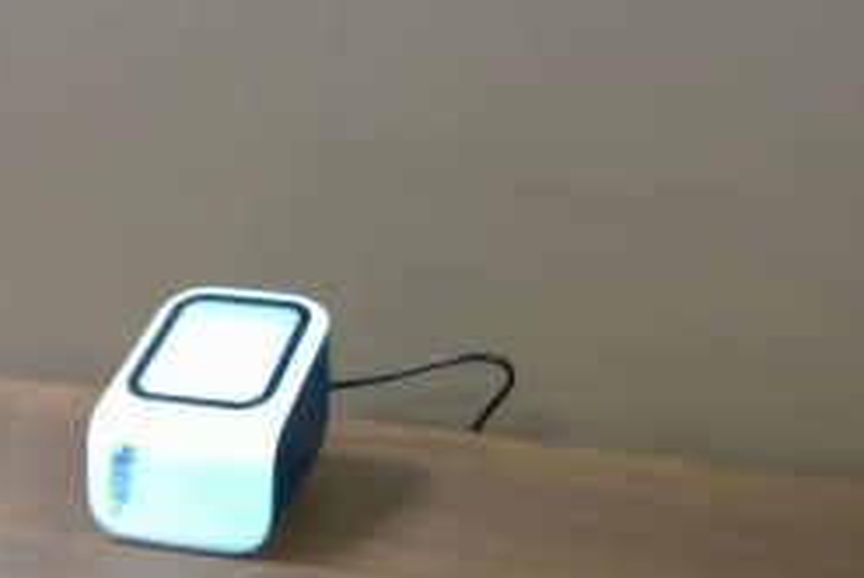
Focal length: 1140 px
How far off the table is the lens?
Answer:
26.2 centimetres.
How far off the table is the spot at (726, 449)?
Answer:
0.0 centimetres.
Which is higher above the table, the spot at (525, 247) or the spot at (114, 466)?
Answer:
The spot at (525, 247).
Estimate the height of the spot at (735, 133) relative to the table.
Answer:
17.6 centimetres.
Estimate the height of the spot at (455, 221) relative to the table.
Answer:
11.9 centimetres.
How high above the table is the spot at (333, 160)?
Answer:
14.7 centimetres.
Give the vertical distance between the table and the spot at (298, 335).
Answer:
8.2 centimetres.
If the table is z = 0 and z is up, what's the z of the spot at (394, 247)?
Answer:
10.1 centimetres.
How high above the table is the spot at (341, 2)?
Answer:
22.8 centimetres.
